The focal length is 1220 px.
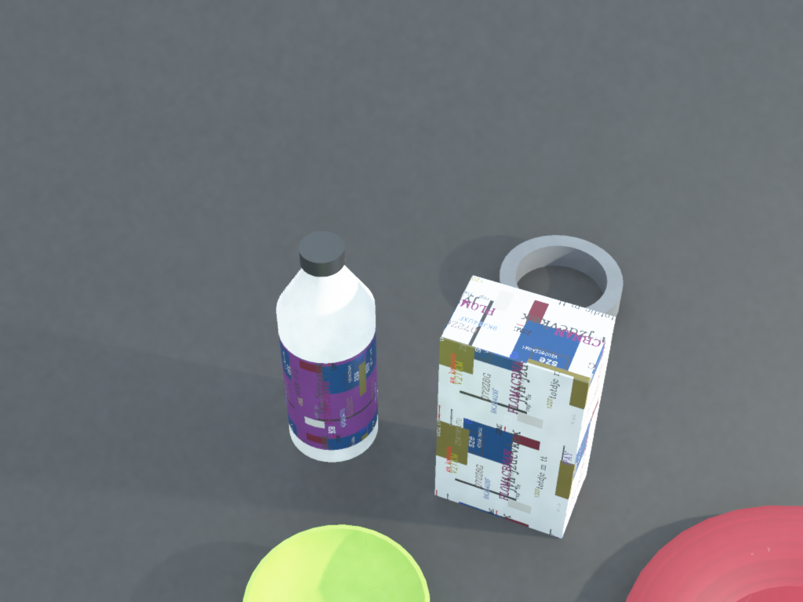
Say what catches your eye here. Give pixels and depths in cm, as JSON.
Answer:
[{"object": "box", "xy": [518, 403], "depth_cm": 77.9}]

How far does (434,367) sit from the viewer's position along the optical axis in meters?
0.975

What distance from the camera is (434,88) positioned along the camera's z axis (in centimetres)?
122.7

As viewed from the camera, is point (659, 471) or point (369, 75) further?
point (369, 75)

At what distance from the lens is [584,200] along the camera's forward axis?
111.1cm

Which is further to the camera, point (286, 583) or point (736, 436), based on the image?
point (736, 436)

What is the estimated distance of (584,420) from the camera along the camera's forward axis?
77.8 cm

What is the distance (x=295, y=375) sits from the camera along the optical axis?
2.793 ft

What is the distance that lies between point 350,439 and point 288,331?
11.7cm

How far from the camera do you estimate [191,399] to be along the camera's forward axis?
953mm

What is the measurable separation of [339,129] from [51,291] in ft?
1.054

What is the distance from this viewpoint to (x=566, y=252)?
1.040 metres

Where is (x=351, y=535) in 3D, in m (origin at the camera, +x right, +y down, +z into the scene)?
(-0.034, 0.161, 0.836)

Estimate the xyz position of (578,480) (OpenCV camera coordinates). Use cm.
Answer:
(12.4, 12.6, 85.6)

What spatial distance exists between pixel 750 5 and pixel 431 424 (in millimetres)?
673

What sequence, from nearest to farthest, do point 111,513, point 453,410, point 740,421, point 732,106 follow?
point 453,410
point 111,513
point 740,421
point 732,106

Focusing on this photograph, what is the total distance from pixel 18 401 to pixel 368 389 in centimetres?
28.7

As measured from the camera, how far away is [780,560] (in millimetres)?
843
